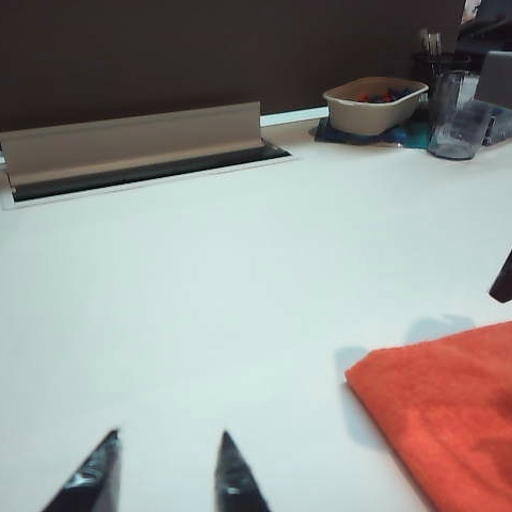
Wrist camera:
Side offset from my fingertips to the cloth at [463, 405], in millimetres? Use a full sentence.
I need to move sideways to line up with the cloth at [463, 405], and the move is 150 millimetres to the right.
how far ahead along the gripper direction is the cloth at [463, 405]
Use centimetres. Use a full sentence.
Moving straight along its axis, the tool tip reaches the level of the cloth at [463, 405] after 14.0 centimetres.
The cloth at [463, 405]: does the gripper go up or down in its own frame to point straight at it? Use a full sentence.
In the gripper frame, pointing straight at the cloth at [463, 405] requires the gripper to move down.
